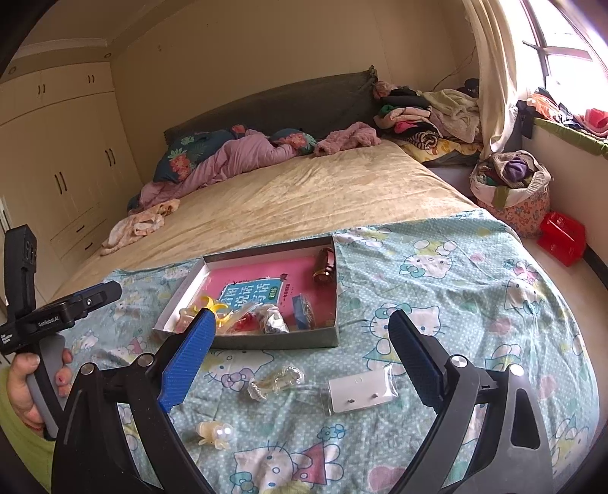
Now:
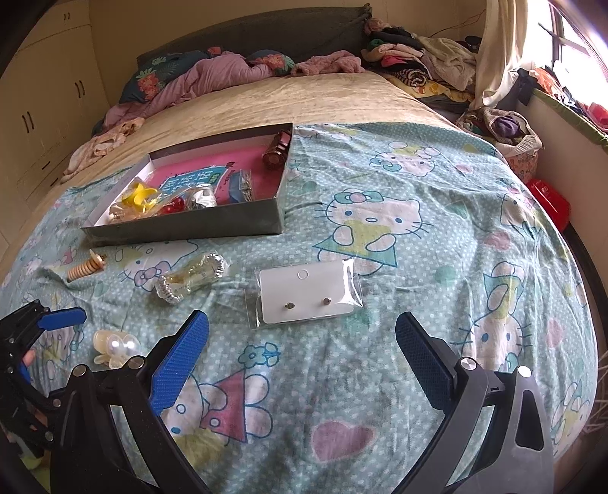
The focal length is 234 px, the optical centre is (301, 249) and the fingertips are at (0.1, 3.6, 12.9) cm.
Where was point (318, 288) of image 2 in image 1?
[369, 388]
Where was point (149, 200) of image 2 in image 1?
[221, 315]
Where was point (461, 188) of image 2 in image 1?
[474, 283]
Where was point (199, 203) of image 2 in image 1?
[274, 327]
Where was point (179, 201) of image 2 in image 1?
[249, 317]
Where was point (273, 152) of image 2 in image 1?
[322, 273]
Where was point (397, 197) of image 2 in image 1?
[422, 306]
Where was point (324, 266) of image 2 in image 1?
[373, 374]
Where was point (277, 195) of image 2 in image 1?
[335, 323]
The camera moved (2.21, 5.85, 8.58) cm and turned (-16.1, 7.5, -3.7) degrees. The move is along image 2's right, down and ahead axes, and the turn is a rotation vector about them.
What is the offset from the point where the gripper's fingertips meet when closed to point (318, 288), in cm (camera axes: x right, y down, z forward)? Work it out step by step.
Same point in image 1: (369, 388)
Lens distortion: too large to triangulate
Estimated depth ~ 16.3 cm
Right of the camera = (x - centre x) * depth / focal length = (318 - 301) * 16.3 / 234 = 1.2 cm
Down from the camera = (y - centre y) * depth / focal length = (288 - 249) * 16.3 / 234 = 2.7 cm
Offset = (right, down, depth) - fingertips = (1.2, 2.7, 16.3) - (0.1, 3.6, 12.9) = (1.1, -0.9, 3.4) cm
Between the fingers? no
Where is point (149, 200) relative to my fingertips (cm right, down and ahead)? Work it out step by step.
Same point in image 1: (221, 315)
Lens distortion: too large to triangulate
Estimated depth ~ 23.8 cm
Right of the camera ~ -18.8 cm
Down from the camera ~ -6.0 cm
Offset = (right, down, depth) - fingertips = (-18.8, -6.0, 23.8) - (0.1, 3.6, 12.9) = (-18.9, -9.6, 10.9) cm
Between the fingers? no
